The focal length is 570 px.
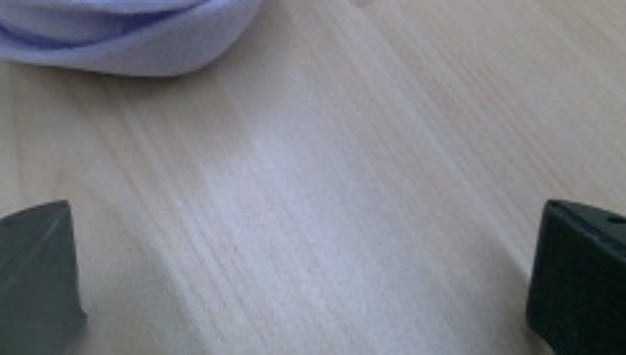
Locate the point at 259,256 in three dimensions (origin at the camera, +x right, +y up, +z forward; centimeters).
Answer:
(-1.0, -1.5, 10.6)

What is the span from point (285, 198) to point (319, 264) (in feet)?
0.05

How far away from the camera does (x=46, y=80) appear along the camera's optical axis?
0.408 feet

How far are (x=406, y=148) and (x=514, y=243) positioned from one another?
0.03 metres

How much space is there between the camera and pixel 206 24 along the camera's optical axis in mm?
115

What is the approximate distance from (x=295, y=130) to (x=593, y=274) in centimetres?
6.4

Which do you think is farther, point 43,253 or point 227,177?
point 227,177

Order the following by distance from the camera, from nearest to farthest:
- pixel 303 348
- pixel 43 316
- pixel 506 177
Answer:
pixel 43 316 → pixel 303 348 → pixel 506 177

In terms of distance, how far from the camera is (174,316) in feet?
0.33

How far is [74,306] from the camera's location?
94 mm

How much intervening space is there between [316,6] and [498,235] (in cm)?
6.9

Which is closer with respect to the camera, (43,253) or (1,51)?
(43,253)

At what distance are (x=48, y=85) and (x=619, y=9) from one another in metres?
0.14

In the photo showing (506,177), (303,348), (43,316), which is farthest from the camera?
(506,177)

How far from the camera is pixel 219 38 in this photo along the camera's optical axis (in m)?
0.12

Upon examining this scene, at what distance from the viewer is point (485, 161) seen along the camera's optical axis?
0.12 m

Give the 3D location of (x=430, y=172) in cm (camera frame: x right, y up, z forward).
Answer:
(2.3, 0.1, 11.9)

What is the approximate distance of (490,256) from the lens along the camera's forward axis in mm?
110

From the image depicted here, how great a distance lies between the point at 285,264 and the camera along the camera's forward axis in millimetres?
106

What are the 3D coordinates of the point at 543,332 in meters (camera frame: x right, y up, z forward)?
(0.038, -0.026, 0.099)

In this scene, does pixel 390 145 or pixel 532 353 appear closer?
pixel 532 353

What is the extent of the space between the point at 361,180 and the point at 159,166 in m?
0.04

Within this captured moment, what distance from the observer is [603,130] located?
0.13 metres
